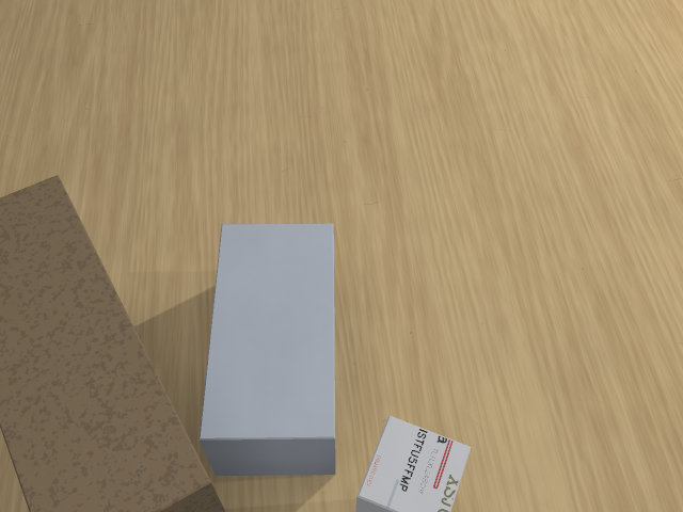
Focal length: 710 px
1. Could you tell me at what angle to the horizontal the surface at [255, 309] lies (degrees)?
0°
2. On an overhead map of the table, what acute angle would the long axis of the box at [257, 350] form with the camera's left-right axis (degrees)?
89°
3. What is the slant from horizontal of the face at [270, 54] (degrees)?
0°
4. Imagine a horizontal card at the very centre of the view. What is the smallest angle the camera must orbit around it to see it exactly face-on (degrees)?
35°
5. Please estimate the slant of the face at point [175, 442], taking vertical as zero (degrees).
90°
